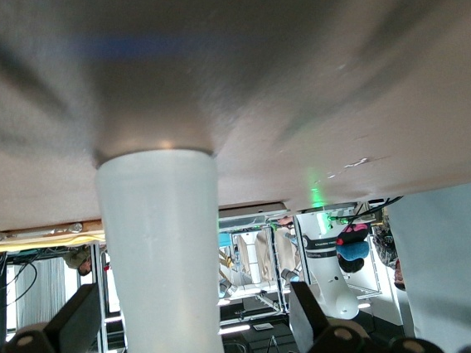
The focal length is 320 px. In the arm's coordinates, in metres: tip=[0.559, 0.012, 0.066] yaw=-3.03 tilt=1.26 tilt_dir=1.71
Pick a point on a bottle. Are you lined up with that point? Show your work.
Bottle: pixel (161, 250)
Where the gripper would land if lowered vertically: (182, 153)
Gap right in the picture ~ -0.014 m
Gap up in the picture ~ 0.011 m (as if seen from straight overhead; perspective puts the point's pixel below the landing spot)
Picture right, in the arm's axes = (cos(yaw), sin(yaw)) = (cos(-3.03), sin(-3.03)) = (-0.994, -0.111)
Picture up, in the arm's axes = (-sin(yaw), cos(yaw)) = (0.111, -0.994)
Move = gap right * picture right + gap up * picture up = -0.014 * (-0.994, -0.111) + 0.011 * (0.111, -0.994) = (0.015, -0.009) m
Target = tip + move = (0.559, 0.012) + (0.015, -0.009) = (0.574, 0.003) m
Length of the move = sqrt(0.015**2 + (-0.009)**2) = 0.017 m
Lined up (within 0.02 m)? 0.017 < 0.02, so yes
